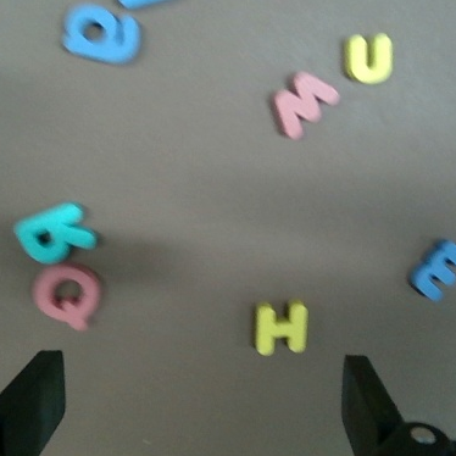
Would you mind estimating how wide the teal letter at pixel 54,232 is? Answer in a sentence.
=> Side to side, the width of the teal letter at pixel 54,232 is about 30 mm.
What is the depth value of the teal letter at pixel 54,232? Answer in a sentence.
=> Measured from the camera, the teal letter at pixel 54,232 is 245 mm away.
